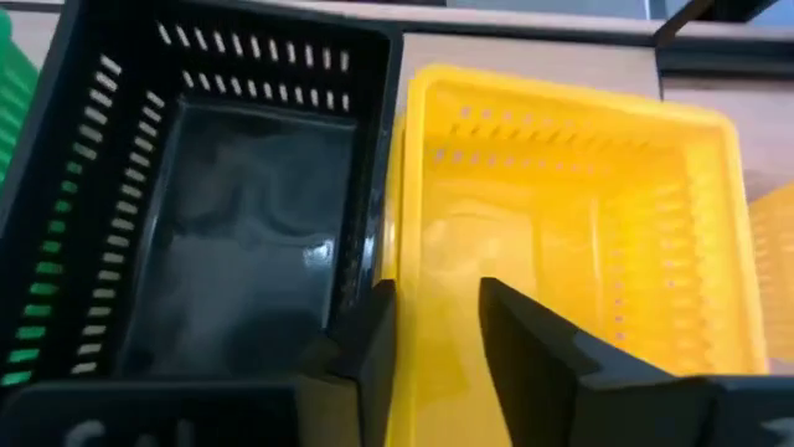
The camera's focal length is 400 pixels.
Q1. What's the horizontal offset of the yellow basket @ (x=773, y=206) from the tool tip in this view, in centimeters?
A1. right by 20.8 cm

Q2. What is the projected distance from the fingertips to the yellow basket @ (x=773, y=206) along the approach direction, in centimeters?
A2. 12.7 cm

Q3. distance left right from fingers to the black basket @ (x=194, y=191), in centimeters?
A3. left by 10.5 cm

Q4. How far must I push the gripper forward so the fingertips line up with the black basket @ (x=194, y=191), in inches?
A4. 3.1 in

